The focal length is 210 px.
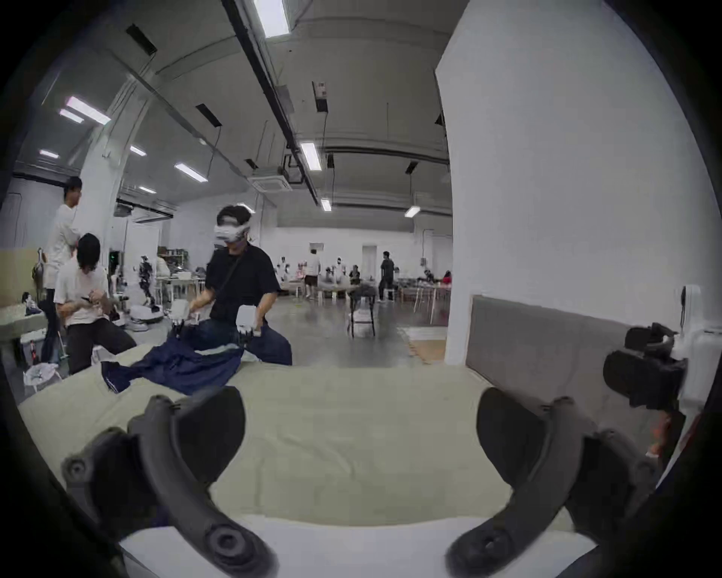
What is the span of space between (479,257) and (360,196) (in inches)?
380.37

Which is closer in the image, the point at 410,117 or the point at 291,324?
the point at 291,324

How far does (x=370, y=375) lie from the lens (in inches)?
36.67

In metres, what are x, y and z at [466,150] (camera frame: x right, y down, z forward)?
(0.737, -0.973, 1.172)

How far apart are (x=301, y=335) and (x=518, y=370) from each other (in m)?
2.97

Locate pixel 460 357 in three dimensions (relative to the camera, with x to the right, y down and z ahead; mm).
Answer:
(675, 463, 1313)

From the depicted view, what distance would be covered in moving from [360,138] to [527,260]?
6769 mm

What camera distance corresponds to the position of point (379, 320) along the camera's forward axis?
4.37m

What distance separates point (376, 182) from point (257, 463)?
10.38 m

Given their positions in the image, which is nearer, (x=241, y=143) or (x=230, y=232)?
(x=230, y=232)

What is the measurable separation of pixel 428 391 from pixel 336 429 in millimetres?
420

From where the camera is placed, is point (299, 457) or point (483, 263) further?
point (483, 263)

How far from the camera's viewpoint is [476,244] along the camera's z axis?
3.897 feet

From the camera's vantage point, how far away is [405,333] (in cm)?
337.8

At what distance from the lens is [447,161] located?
4.27 meters

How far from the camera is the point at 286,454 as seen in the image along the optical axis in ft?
1.36

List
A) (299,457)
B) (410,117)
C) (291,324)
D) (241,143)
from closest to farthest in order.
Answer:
(299,457) → (291,324) → (410,117) → (241,143)

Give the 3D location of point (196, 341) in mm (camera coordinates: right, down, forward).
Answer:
(-1003, 316, 1029)

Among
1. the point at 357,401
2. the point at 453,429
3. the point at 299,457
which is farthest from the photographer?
the point at 357,401

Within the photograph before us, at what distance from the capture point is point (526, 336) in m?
0.63

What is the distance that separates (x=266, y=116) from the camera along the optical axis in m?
4.35

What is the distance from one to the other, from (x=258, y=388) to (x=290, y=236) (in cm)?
891.4

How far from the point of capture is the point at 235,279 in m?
1.16
